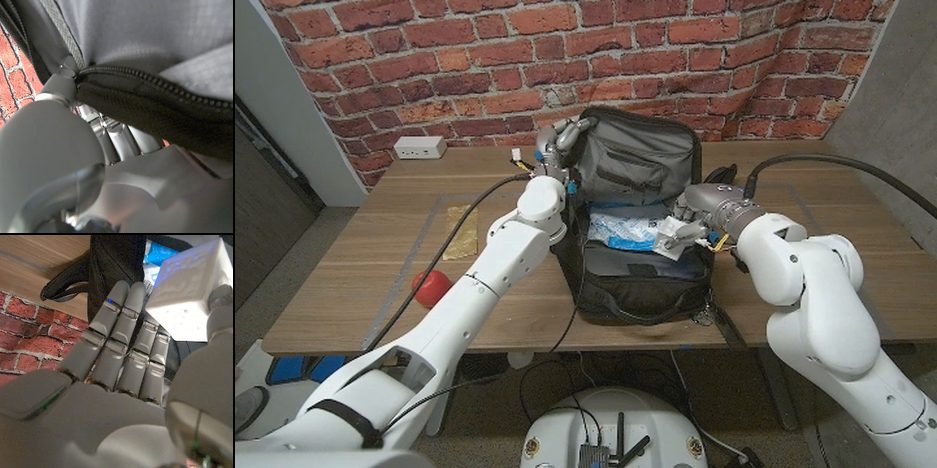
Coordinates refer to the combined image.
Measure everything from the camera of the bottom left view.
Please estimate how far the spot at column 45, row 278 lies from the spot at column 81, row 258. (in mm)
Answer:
About 188 millimeters, straight-line.
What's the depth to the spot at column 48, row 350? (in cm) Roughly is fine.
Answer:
Depth: 67 centimeters.
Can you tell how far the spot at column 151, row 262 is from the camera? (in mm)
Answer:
I'd say 215 millimeters.
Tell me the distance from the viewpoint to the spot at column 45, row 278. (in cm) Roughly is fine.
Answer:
53 centimeters from the camera.
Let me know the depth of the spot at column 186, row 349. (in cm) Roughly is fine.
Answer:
Its depth is about 28 centimeters.
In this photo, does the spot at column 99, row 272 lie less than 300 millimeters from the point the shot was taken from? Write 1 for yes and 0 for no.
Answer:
1
